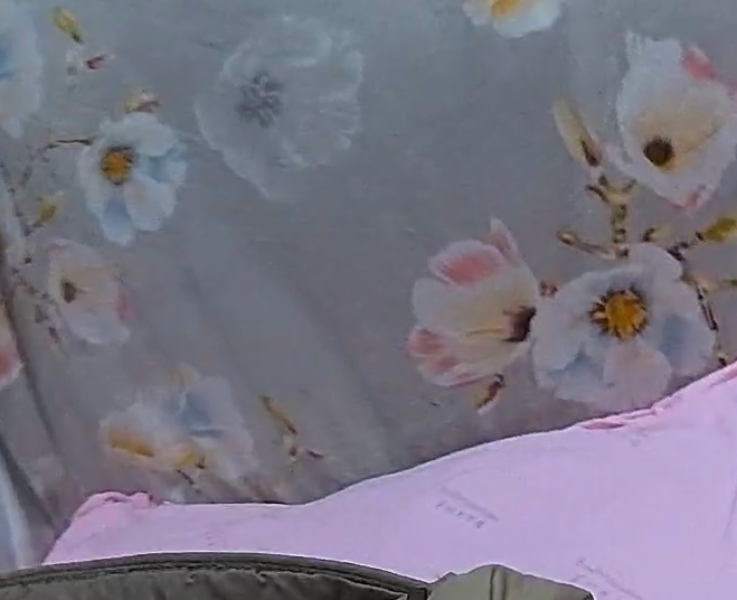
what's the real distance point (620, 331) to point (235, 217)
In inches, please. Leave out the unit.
18.8

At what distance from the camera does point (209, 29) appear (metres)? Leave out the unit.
0.773

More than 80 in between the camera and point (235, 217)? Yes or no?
No

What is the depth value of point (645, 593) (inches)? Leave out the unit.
18.5

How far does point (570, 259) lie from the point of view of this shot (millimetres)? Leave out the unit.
762

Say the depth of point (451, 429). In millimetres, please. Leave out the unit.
870

